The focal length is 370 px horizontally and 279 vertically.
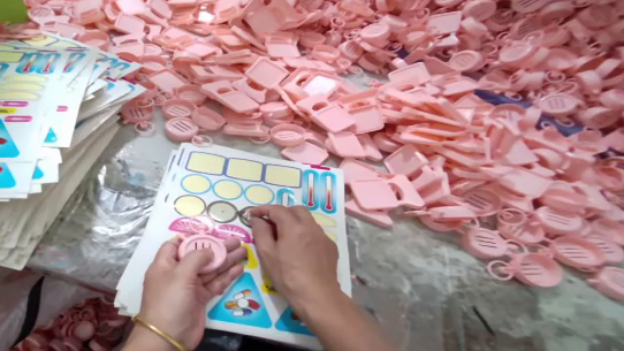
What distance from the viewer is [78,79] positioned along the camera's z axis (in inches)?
14.47

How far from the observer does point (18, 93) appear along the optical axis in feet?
1.037

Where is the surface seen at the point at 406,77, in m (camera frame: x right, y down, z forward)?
(0.149, -0.218, 0.682)

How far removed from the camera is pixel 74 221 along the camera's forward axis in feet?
1.150

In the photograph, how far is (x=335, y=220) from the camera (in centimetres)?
46.9

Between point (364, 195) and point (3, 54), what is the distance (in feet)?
1.704

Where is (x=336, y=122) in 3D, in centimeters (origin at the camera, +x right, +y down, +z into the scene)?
(3.1, -10.0, 55.4)

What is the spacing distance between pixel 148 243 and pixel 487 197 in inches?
17.62

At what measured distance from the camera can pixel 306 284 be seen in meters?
0.338

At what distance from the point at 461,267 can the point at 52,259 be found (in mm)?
467

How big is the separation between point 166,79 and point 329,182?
1.066 feet

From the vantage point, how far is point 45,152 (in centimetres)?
28.1

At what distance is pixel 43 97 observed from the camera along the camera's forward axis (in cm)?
32.4

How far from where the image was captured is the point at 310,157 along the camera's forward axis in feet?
1.768

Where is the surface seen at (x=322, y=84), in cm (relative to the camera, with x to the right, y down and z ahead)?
(1.4, -18.9, 59.8)

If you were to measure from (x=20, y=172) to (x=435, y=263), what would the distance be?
474 mm

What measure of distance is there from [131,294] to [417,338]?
0.293 m

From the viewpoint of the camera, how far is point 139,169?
415 millimetres
